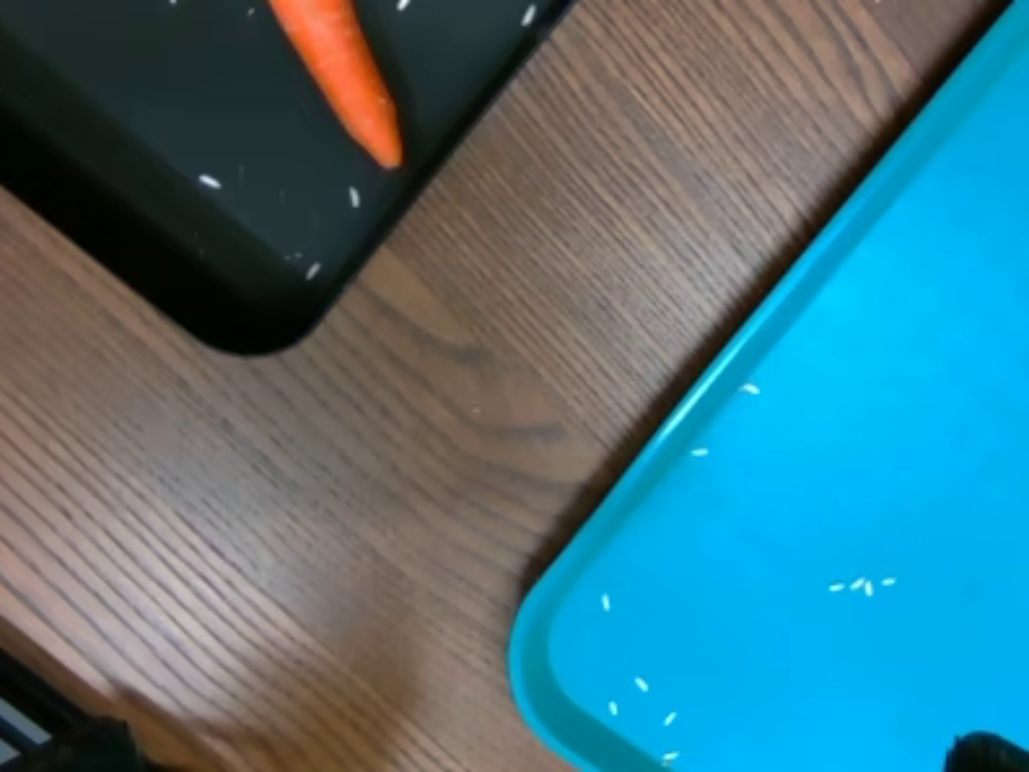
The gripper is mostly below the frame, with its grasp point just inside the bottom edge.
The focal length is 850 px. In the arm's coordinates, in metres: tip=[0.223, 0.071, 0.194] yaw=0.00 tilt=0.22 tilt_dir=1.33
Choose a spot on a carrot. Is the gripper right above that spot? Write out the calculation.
Carrot: pixel (325, 50)
Spot straight below the gripper: (510, 424)
Error right in the image ~ -0.053 m
Error up in the image ~ 0.113 m
Image right, in the arm's axes = (cos(yaw), sin(yaw)) = (cos(0.00), sin(0.00)) = (1.000, 0.000)
Image up, in the arm's axes = (-sin(yaw), cos(yaw)) = (0.000, 1.000)
Move = error right * image right + error up * image up = -0.053 * (1.000, 0.000) + 0.113 * (0.000, 1.000) = (-0.053, 0.113) m
New position = tip + move = (0.223, 0.071) + (-0.053, 0.113) = (0.170, 0.184) m
Length of the move = sqrt((-0.053)**2 + 0.113**2) = 0.125 m
Lined up (within 0.02 m)? 0.125 >= 0.02, so no
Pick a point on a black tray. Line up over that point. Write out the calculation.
Black tray: pixel (107, 99)
Spot straight below the gripper: (510, 424)
Error right in the image ~ -0.125 m
Error up in the image ~ 0.103 m
Image right, in the arm's axes = (cos(yaw), sin(yaw)) = (cos(0.00), sin(0.00)) = (1.000, 0.000)
Image up, in the arm's axes = (-sin(yaw), cos(yaw)) = (0.000, 1.000)
Move = error right * image right + error up * image up = -0.125 * (1.000, 0.000) + 0.103 * (0.000, 1.000) = (-0.125, 0.103) m
New position = tip + move = (0.223, 0.071) + (-0.125, 0.103) = (0.098, 0.174) m
Length of the move = sqrt((-0.125)**2 + 0.103**2) = 0.162 m
Lined up already (within 0.02 m)? 0.162 >= 0.02, so no
